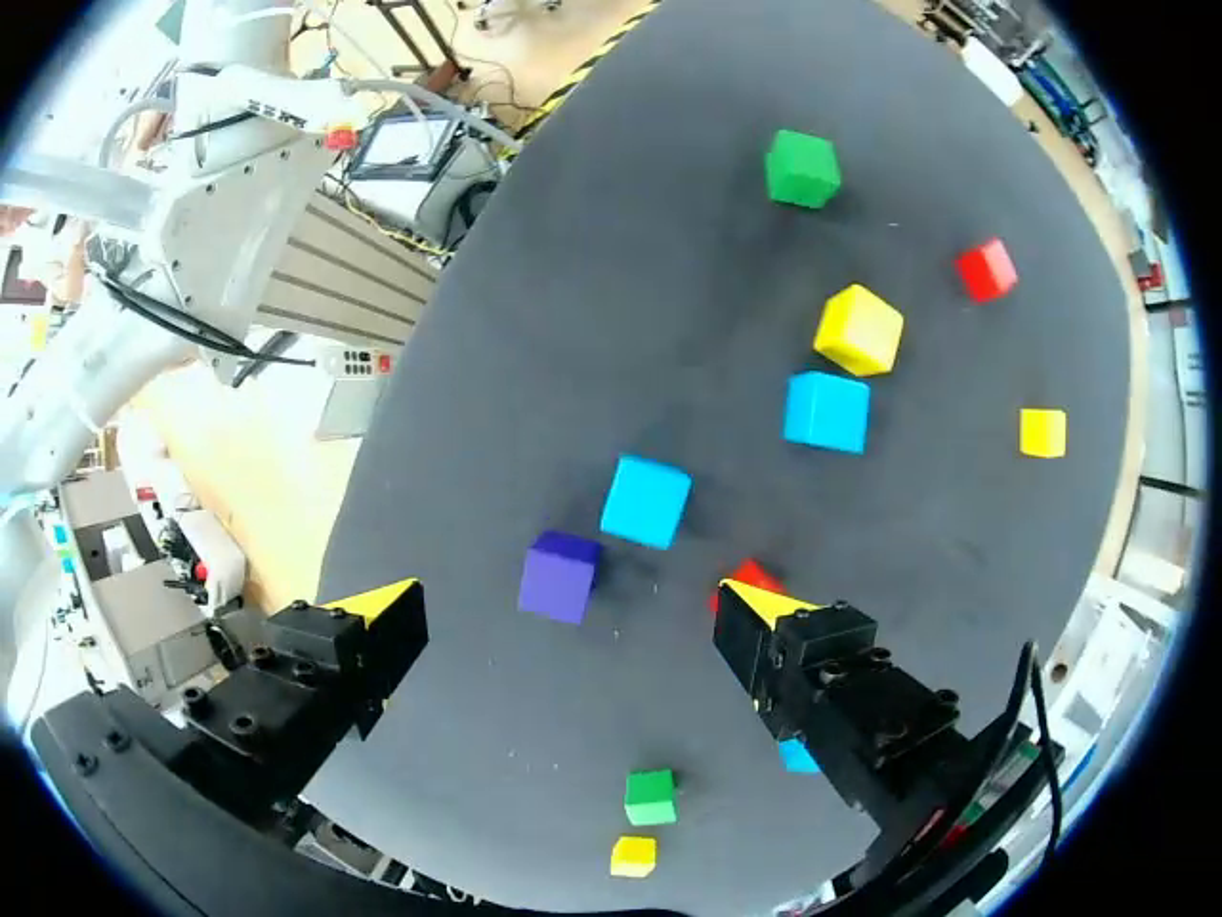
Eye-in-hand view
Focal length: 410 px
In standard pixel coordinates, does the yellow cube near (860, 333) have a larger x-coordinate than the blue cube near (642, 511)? yes
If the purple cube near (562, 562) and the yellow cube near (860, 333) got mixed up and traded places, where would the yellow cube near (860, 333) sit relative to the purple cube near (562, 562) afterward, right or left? left
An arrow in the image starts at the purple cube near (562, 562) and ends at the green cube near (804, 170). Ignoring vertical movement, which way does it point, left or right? right
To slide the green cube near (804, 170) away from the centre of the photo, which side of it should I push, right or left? left
